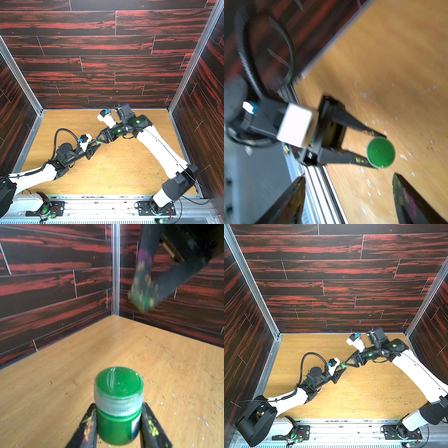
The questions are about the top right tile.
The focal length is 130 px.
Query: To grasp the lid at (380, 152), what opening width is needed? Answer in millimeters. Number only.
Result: 32
